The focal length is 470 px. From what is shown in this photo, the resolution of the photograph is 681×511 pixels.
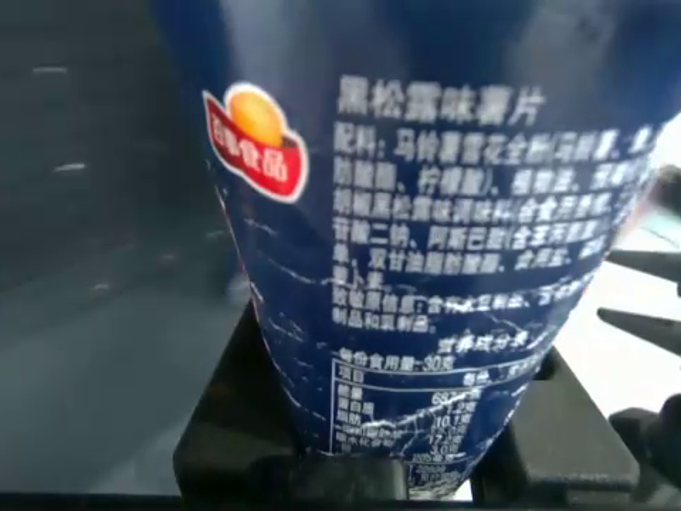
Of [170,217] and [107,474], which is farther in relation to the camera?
[170,217]

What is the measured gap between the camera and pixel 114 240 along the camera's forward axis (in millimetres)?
421

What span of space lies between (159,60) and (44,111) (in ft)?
0.32

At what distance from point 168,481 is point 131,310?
0.18 m

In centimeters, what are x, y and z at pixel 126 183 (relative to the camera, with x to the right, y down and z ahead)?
(-18.2, -6.2, 40.3)

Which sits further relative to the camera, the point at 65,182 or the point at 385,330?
the point at 65,182

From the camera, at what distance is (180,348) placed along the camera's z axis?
16.52 inches

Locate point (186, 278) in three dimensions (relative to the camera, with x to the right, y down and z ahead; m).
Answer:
(-0.159, 0.024, 0.490)

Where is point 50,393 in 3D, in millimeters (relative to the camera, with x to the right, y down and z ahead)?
(-225, 108, 362)

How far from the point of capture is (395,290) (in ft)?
0.15

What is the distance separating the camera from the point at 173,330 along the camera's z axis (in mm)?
434

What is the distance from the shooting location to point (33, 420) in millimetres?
342

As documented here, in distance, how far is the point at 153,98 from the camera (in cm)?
38.7

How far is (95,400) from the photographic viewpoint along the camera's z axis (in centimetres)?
36.4

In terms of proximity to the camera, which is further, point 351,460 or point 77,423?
point 77,423

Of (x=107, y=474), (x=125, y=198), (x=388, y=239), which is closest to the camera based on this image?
(x=388, y=239)

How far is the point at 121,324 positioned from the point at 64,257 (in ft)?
0.26

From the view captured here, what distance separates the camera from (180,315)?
450mm

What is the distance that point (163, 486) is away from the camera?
32.3 centimetres

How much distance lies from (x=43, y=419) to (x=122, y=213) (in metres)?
0.18

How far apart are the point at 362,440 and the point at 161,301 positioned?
432mm

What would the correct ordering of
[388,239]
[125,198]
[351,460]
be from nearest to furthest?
[388,239] → [351,460] → [125,198]
